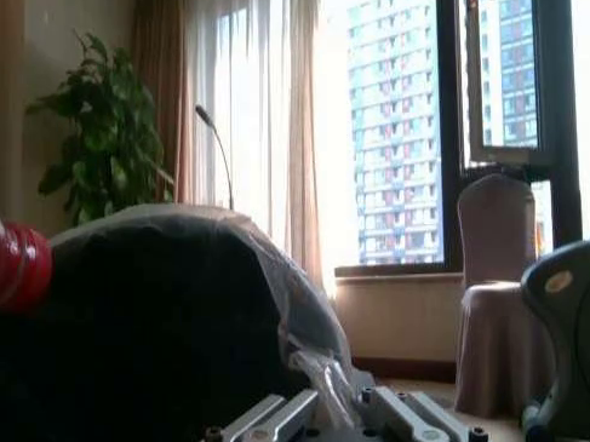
Is it the case that the spot at pixel [61, 206] is closer to the camera than the spot at pixel [508, 57]?
no
Would the spot at pixel [310, 89] be farther from the viewpoint than the spot at pixel [520, 74]?
yes
Checking: how far is the spot at pixel [160, 125] from my camera right now, in metres? Reply in plain English.
Relative to the camera, the spot at pixel [160, 125] sits at a depth of 3.25 meters.
